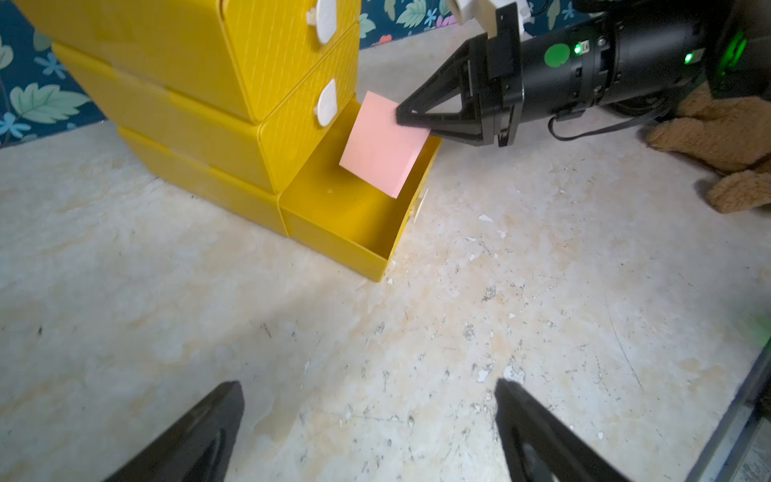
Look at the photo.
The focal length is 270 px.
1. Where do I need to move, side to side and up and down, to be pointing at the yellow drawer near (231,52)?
left: 8.0 cm; up: 10.9 cm
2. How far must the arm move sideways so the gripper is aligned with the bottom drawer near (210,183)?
left: 17.2 cm
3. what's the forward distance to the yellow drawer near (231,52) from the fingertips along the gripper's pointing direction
~11.9 cm
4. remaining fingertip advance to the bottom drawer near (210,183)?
~21.9 cm
